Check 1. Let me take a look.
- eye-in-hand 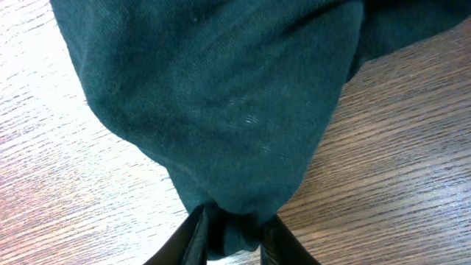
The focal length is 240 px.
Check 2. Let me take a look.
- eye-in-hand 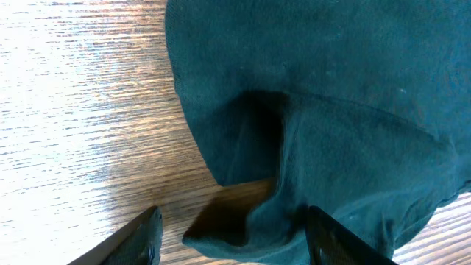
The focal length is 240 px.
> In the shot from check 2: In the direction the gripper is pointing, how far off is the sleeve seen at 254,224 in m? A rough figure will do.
0.01 meters
